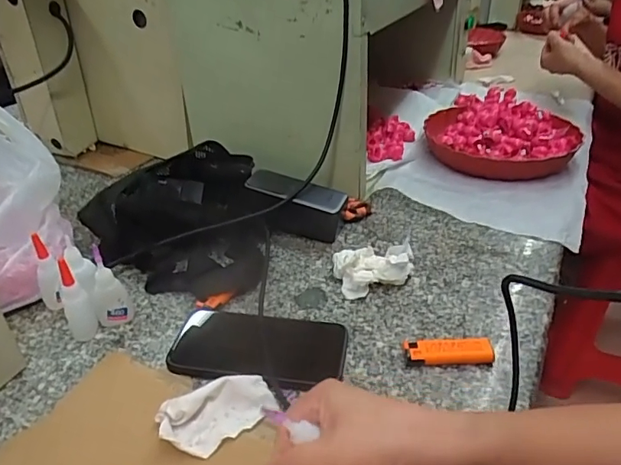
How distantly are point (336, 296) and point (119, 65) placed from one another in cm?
56.8

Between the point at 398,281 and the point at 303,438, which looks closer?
the point at 303,438

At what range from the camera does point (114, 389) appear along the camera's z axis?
44.1cm

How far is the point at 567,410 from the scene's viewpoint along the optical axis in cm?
33.4

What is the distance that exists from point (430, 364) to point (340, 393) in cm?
15.7

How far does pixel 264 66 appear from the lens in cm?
71.7

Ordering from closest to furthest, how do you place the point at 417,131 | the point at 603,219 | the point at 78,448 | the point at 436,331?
the point at 78,448, the point at 436,331, the point at 417,131, the point at 603,219

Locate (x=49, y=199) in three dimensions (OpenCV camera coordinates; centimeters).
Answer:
(-33.8, -4.2, 63.6)

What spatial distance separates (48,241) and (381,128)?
0.560 metres

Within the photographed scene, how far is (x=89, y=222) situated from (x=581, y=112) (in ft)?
3.259

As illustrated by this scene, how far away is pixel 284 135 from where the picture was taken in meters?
0.834

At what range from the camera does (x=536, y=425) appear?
1.031ft

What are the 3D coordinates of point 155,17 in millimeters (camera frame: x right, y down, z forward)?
(-233, -324, 740)

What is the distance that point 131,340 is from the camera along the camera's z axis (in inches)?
19.52

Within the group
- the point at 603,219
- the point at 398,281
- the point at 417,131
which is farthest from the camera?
the point at 603,219

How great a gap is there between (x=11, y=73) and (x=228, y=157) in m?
0.429

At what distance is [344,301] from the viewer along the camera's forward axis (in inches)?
21.04

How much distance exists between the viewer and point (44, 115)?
83.7cm

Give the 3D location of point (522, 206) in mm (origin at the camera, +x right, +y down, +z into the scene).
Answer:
(300, -37, 693)

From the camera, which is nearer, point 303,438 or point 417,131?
point 303,438

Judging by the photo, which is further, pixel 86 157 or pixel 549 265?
pixel 86 157

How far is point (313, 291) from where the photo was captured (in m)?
0.554

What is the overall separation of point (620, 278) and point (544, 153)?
0.555 meters
